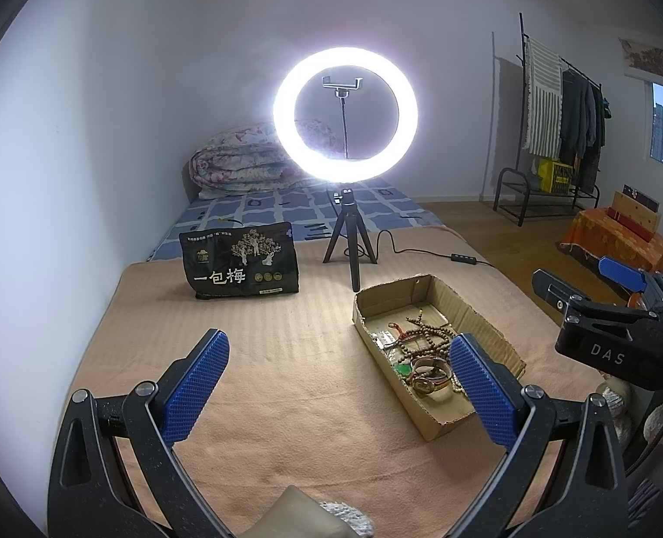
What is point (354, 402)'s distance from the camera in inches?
13.38

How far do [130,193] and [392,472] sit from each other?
3.013 feet

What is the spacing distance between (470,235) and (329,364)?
1470 millimetres

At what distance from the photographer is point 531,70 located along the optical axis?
1.118 metres

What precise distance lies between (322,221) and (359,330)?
0.540 metres

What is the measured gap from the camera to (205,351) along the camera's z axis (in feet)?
0.293

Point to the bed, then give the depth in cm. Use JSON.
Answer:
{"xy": [271, 330], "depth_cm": 46.2}

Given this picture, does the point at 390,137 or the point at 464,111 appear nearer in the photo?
the point at 390,137

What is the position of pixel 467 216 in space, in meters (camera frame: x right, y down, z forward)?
(1.005, -0.382, 1.788)

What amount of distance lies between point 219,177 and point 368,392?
1.138 metres

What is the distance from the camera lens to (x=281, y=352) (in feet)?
1.379

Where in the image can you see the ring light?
(345,112)

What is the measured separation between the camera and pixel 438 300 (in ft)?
1.551

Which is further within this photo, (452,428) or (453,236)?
(453,236)

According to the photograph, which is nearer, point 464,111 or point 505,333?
point 505,333

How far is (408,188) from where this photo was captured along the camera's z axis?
6.315 ft

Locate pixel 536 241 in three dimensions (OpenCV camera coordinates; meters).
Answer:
(1.401, -0.173, 1.439)

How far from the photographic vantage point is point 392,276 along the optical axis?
599 millimetres

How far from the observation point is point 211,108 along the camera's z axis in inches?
50.39
